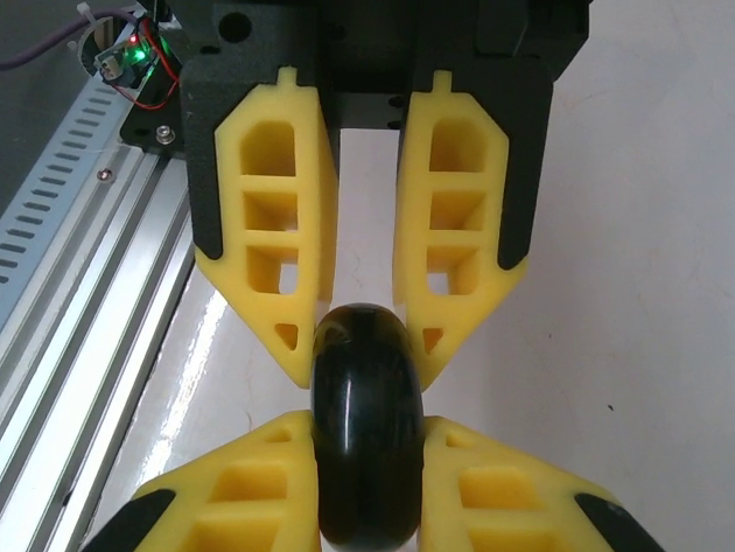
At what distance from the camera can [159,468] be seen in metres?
0.251

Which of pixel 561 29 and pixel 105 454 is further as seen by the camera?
pixel 105 454

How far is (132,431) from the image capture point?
0.845 feet

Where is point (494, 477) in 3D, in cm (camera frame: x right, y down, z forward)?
(1.9, 3.0, 6.9)

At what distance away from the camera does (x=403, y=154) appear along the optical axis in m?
0.089

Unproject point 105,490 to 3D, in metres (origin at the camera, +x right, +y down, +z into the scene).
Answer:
(-0.142, 0.116, 0.244)

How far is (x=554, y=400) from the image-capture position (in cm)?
27.9

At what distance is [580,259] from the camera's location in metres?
0.322

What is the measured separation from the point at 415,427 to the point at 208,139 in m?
0.065

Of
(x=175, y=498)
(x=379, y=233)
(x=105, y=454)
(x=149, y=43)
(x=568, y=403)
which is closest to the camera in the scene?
(x=175, y=498)

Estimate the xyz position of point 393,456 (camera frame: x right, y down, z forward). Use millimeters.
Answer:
(4, 29, 73)

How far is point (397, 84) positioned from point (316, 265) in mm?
58

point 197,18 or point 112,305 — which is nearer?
point 197,18

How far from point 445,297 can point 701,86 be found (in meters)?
0.454

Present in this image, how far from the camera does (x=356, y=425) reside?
71mm

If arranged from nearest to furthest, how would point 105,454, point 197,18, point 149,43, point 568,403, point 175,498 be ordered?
1. point 175,498
2. point 197,18
3. point 105,454
4. point 568,403
5. point 149,43

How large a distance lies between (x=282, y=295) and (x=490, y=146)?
50 millimetres

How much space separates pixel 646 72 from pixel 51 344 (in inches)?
20.24

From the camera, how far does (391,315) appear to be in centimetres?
9.0

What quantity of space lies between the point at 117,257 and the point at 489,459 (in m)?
0.299

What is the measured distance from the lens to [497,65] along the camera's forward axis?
8.3 cm

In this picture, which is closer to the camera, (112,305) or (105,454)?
(105,454)

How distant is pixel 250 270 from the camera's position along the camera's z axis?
9.3 centimetres
